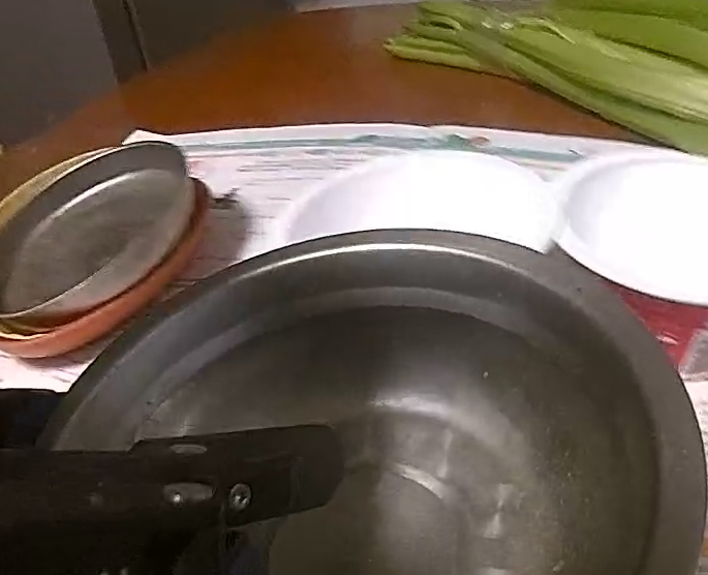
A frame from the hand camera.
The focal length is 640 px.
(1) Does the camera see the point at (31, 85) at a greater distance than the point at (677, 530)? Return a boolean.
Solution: true
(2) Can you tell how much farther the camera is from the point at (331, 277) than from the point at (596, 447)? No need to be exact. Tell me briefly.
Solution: Just about 43 mm.
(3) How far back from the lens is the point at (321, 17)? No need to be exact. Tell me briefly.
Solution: Depth: 798 mm.
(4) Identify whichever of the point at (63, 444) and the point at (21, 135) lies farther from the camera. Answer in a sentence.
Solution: The point at (21, 135) is more distant.
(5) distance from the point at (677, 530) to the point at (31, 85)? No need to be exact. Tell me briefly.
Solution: Close to 1304 mm.
